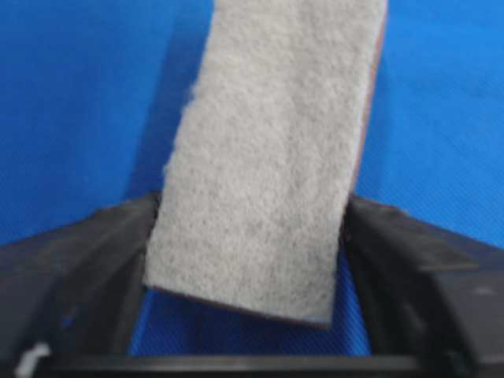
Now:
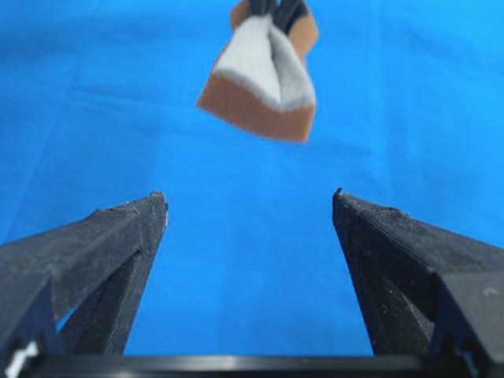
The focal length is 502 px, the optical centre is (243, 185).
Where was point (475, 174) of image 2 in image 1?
out of view
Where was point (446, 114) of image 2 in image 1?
out of view
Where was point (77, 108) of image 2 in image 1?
out of view
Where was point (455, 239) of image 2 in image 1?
on the gripper
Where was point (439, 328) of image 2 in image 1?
on the gripper
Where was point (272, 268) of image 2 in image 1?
out of view
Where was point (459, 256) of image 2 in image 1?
on the gripper
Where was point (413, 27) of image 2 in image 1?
out of view
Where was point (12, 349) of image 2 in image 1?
on the gripper
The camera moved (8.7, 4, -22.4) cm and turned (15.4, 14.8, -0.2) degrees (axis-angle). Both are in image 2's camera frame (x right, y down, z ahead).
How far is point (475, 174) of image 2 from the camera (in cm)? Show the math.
In image 1: out of view, so can't triangulate
Estimated depth ≈ 39.7 cm
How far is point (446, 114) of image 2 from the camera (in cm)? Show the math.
In image 1: out of view, so can't triangulate
Estimated depth ≈ 42.9 cm
